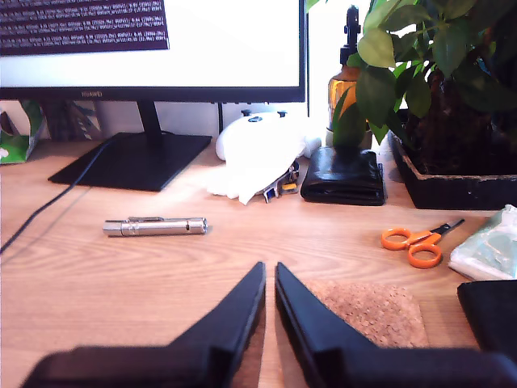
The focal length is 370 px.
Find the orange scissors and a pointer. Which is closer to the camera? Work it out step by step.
Orange scissors: at (414, 245), depth ≈ 34.4 cm
Pointer: at (155, 227), depth ≈ 39.2 cm
Comparison: 34.4 < 39.2
Answer: orange scissors
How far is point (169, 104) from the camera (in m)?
0.625
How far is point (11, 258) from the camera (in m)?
0.383
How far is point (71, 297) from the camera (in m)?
0.328
